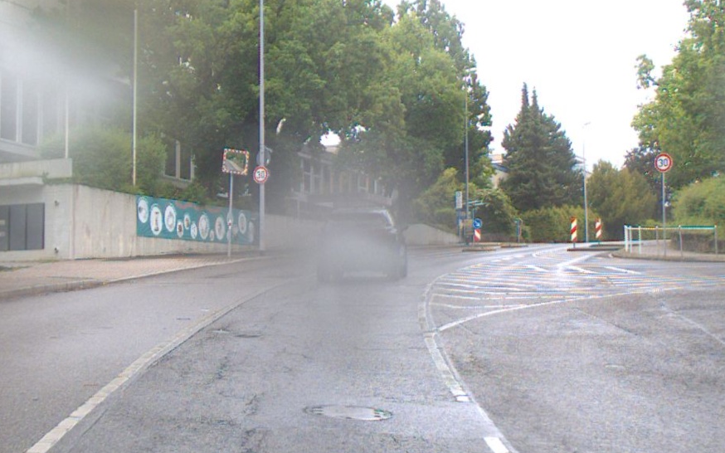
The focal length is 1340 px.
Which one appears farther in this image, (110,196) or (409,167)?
(409,167)

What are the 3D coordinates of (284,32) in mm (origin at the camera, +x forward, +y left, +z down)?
(54782, 3218, -7585)

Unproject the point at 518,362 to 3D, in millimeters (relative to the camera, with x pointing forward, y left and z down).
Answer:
(14608, -1674, 1399)

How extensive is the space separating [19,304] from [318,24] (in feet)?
104

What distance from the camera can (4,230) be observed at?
149ft

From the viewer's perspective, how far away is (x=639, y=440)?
1005 cm

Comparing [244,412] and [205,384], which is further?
[205,384]

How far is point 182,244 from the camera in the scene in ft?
170

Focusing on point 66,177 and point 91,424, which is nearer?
point 91,424

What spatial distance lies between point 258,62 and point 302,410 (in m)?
45.8

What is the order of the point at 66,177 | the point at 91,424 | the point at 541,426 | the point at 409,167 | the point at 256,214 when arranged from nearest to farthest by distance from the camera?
the point at 91,424 < the point at 541,426 < the point at 66,177 < the point at 256,214 < the point at 409,167

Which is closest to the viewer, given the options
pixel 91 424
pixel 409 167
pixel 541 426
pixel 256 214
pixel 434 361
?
pixel 91 424

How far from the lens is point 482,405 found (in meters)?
11.7

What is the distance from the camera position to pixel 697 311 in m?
20.5

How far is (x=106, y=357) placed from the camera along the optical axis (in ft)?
46.5

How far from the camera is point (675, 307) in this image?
21210 mm

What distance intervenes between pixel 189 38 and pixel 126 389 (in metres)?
41.1

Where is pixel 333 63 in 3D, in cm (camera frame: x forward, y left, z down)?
(5311, 115, -618)

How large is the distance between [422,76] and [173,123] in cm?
2748

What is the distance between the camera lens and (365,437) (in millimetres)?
9634

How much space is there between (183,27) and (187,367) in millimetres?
39285

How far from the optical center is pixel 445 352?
1552cm

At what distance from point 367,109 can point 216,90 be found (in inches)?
263
